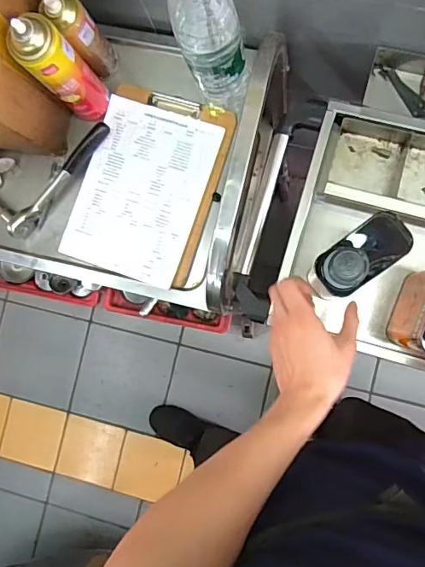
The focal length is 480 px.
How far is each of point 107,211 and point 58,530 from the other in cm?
122.2

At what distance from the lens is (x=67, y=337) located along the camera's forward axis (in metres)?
1.646

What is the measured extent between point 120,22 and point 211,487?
0.761 meters

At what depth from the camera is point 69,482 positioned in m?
1.612

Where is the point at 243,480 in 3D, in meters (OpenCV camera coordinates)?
(0.028, 0.177, 0.430)

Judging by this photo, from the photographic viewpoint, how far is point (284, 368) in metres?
0.541

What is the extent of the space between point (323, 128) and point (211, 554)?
58.7 centimetres

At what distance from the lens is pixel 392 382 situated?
1476 millimetres

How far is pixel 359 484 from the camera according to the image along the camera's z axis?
1.527 feet

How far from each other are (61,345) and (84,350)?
0.079 meters

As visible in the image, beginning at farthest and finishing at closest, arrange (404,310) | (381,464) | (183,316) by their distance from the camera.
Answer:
(183,316)
(404,310)
(381,464)

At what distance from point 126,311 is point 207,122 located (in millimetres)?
666

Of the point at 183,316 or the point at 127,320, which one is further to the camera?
the point at 127,320

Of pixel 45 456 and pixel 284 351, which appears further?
pixel 45 456

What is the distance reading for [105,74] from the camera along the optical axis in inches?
33.69

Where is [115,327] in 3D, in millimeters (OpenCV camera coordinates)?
(-323, 148, 1627)

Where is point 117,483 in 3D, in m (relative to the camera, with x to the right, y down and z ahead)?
(-0.308, 0.650, 1.565)

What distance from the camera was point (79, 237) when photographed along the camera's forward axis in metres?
0.857

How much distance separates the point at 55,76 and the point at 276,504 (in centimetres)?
63.9

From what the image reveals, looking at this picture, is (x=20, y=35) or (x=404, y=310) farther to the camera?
(x=404, y=310)

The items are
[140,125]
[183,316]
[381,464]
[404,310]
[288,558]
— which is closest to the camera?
[288,558]

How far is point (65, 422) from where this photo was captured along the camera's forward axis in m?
1.622

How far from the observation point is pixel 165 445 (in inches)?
60.06
